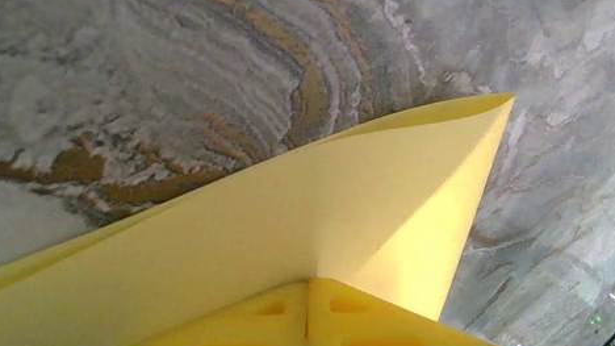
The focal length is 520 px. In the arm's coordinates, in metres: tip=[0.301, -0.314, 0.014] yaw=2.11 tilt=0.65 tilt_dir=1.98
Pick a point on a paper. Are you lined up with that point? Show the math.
Paper: pixel (368, 208)
Spot straight below the gripper: (299, 305)
Offset right in the picture ≈ 0.013 m
Offset up in the picture ≈ 0.018 m
Picture right, in the arm's axes = (cos(yaw), sin(yaw)) = (cos(2.11), sin(2.11)) = (-0.513, 0.858)
Picture up, in the arm's axes = (-sin(yaw), cos(yaw)) = (-0.858, -0.513)
Move = offset right * picture right + offset up * picture up = 0.013 * (-0.513, 0.858) + 0.018 * (-0.858, -0.513) = (-0.022, 0.002) m
New position = tip + move = (0.301, -0.314) + (-0.022, 0.002) = (0.279, -0.312) m
Length of the move = sqrt((-0.022)^2 + 0.002^2) = 0.022 m
Lined up (within 0.02 m)? 0.022 >= 0.02, so no
